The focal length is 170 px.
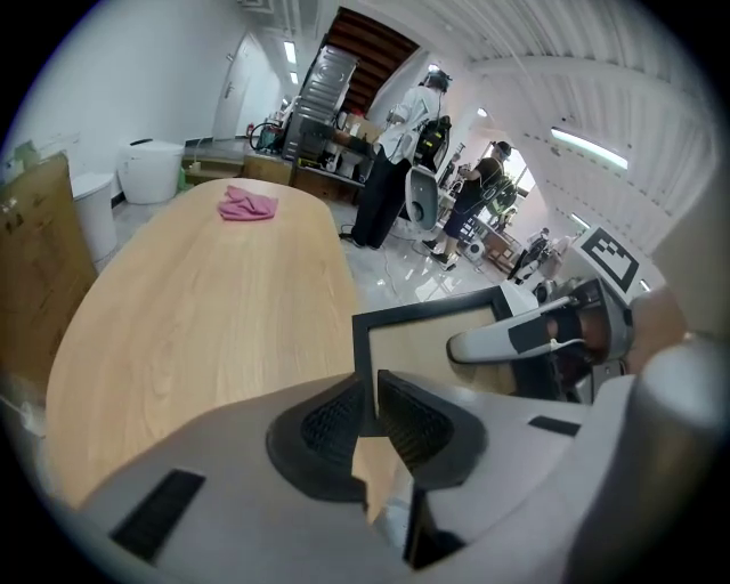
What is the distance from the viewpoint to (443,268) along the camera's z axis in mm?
2021

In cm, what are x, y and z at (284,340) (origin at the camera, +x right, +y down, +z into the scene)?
(-11.2, 6.8, 21.0)

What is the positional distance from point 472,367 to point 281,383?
0.644 feet

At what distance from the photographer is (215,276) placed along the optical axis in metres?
0.22

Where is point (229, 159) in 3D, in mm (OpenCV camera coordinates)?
(-1721, -1609, 1477)

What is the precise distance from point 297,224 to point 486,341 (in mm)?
486

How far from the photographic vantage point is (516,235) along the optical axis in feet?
16.21

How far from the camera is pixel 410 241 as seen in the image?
221.2 centimetres

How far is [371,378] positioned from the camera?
0.14 metres

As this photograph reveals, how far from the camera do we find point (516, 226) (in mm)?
4871

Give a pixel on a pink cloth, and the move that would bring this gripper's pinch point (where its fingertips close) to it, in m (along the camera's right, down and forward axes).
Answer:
[248,205], offset (-0.326, -0.272, 0.264)

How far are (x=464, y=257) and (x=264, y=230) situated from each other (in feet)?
11.50

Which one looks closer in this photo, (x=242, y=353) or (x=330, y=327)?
(x=242, y=353)

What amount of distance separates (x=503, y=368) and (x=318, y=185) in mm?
2602

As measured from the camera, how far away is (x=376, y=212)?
52.79 inches

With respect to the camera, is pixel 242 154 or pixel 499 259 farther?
pixel 499 259

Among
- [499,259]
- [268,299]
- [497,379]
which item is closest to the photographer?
[497,379]

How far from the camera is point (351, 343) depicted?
25.0 centimetres
